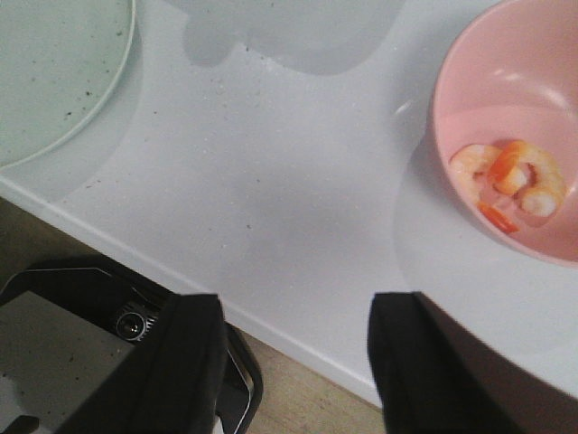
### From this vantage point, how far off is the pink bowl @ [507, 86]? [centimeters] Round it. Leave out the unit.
25

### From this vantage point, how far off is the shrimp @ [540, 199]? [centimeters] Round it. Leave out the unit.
24

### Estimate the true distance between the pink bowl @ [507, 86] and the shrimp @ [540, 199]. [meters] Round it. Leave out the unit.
0.07

